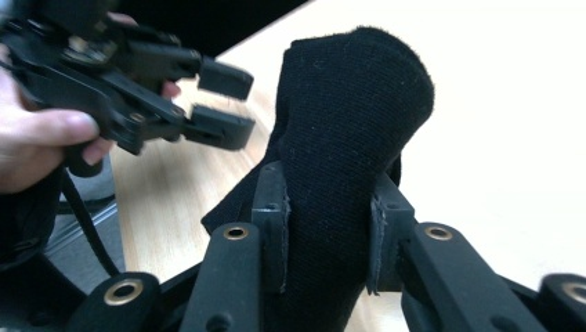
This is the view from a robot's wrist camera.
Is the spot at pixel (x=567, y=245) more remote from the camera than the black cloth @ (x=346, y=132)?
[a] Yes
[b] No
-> a
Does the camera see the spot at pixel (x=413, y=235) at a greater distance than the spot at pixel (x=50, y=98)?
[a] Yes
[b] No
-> b
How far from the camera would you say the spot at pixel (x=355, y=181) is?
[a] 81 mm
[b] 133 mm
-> a
